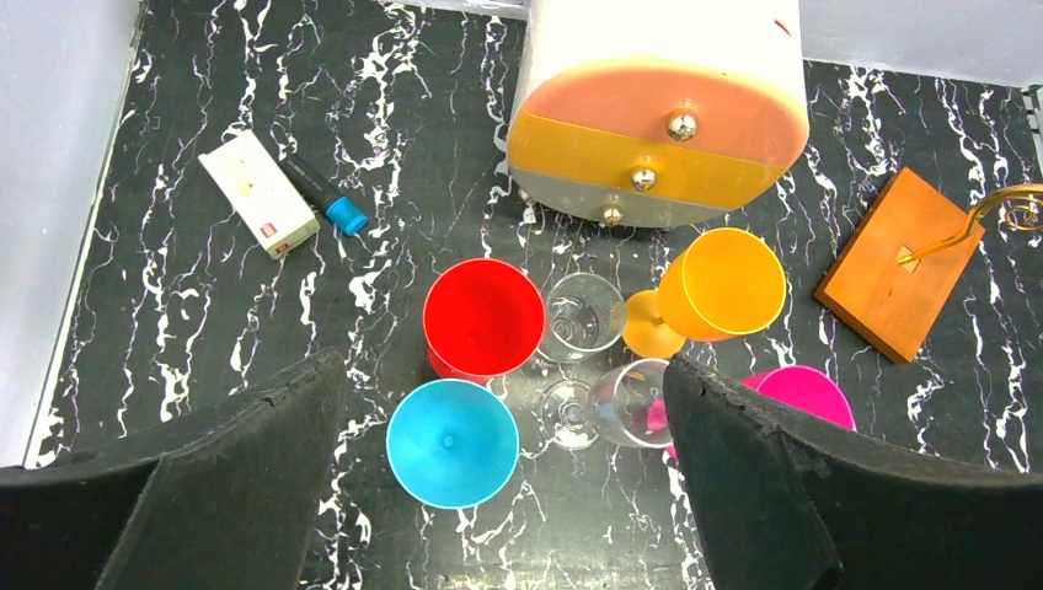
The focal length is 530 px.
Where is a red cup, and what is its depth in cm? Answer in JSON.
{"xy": [483, 306], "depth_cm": 42.8}
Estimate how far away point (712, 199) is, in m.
0.48
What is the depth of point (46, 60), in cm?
47.9
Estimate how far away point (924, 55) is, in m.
0.67
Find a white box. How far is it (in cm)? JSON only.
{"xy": [269, 205], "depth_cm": 49.5}
